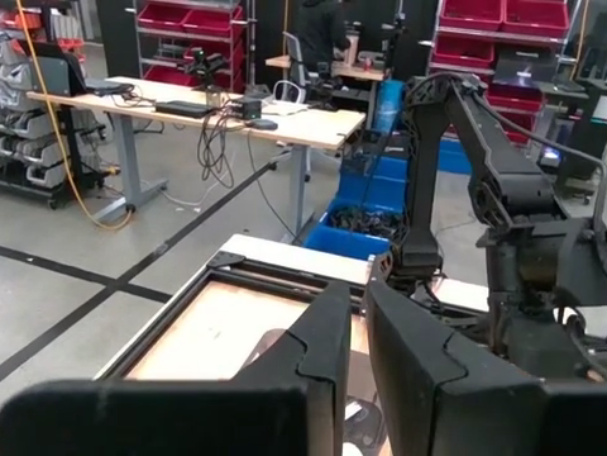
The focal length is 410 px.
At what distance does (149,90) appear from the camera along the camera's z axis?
267.0 centimetres

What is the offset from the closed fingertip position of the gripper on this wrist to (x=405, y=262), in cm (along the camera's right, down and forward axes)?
(15.4, 3.8, 56.2)

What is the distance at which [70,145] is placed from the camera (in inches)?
113.73

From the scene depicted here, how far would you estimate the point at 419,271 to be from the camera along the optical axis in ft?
2.227

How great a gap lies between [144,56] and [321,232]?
171.16 inches

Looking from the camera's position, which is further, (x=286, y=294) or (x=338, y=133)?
(x=338, y=133)

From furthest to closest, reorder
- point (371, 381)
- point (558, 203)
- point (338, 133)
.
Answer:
point (338, 133)
point (371, 381)
point (558, 203)

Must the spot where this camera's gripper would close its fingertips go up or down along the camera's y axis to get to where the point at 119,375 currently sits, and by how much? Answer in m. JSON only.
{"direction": "down", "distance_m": 0.193}

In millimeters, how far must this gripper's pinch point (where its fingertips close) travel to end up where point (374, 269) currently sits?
747

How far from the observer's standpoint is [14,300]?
2.069 metres

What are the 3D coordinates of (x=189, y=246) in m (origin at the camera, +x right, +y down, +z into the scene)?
(-0.721, 0.118, 2.625)

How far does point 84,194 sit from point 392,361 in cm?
346.8

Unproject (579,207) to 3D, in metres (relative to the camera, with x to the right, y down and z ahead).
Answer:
(2.404, -0.180, 3.427)

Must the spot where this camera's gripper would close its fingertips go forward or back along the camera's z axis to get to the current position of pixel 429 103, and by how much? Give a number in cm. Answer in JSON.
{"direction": "forward", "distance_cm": 47.6}

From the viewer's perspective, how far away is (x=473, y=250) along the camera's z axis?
2.759 meters

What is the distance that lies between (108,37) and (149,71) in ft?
2.377

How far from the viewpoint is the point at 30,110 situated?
264.1 centimetres

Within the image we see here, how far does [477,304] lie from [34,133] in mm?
2915

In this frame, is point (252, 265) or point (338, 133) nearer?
point (252, 265)

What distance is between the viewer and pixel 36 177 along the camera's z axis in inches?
114.36

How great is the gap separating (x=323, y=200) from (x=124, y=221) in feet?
4.803

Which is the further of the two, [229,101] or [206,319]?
[229,101]

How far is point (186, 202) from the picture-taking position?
317.5 cm

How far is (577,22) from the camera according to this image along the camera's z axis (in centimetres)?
365.1

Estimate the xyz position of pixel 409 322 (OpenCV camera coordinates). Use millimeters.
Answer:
(20, 18, 78)

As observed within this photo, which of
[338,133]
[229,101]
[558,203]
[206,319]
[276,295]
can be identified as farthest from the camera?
[229,101]

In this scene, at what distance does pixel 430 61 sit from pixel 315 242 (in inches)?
110.72
